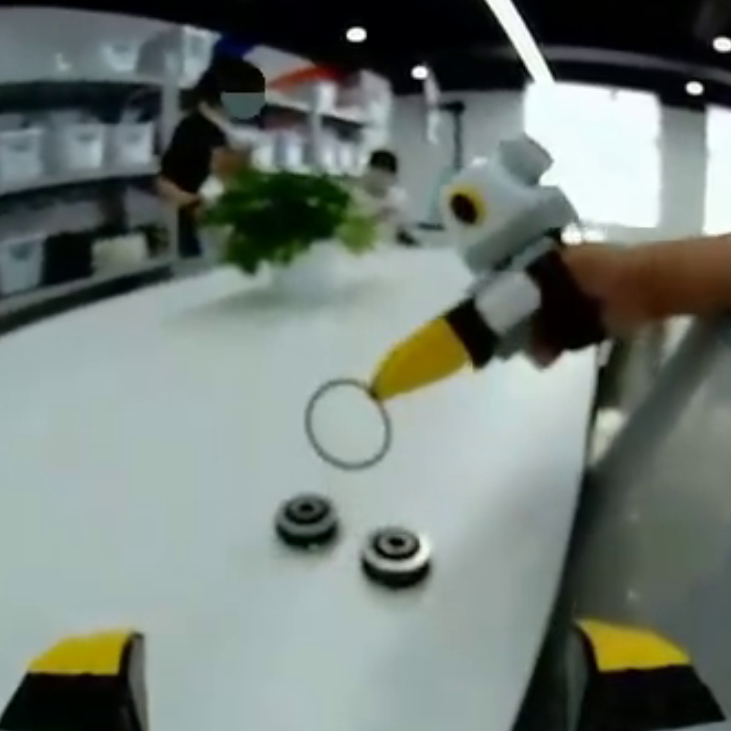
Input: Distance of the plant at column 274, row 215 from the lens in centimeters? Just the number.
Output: 83.7
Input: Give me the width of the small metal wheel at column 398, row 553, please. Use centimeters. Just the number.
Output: 4.1
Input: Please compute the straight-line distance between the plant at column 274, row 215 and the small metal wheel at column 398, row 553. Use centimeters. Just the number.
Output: 75.4
